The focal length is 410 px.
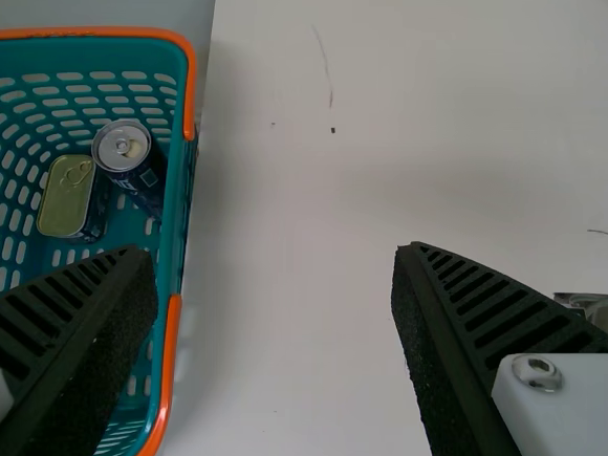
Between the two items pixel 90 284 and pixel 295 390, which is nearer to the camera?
pixel 90 284

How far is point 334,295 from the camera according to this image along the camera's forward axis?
0.343 m

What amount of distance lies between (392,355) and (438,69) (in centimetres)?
28.5

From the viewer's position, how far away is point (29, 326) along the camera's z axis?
0.080 m

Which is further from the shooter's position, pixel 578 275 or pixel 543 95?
pixel 543 95

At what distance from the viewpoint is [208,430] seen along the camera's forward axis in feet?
1.021

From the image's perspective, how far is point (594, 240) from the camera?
1.181ft

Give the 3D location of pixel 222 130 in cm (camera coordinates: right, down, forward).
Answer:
(-7.8, -9.4, 39.0)

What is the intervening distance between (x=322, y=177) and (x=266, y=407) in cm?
19.8

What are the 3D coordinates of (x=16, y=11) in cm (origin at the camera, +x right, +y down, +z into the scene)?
(-37.7, -28.4, 52.2)

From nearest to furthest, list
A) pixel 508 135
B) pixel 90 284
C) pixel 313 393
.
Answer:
pixel 90 284 < pixel 313 393 < pixel 508 135

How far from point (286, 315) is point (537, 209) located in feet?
0.800

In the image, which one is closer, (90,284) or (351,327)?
(90,284)

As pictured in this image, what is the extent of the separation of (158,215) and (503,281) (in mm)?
431

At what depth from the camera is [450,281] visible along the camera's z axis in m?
0.099

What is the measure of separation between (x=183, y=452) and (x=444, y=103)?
0.382 m

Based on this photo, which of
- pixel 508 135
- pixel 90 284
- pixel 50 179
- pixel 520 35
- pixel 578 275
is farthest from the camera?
pixel 50 179

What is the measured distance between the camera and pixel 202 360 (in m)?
0.326

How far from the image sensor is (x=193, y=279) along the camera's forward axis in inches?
13.62

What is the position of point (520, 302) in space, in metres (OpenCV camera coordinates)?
(0.046, 0.016, 0.087)

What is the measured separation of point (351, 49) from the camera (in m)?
0.419

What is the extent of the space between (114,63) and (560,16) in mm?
473

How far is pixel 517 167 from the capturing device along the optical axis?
38.1cm
